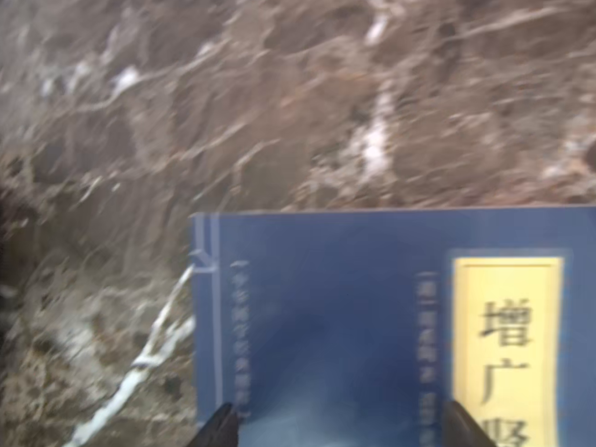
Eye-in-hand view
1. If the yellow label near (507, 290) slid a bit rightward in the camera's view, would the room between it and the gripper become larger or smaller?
Larger.
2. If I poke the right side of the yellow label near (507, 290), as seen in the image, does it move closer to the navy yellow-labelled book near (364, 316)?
Yes.
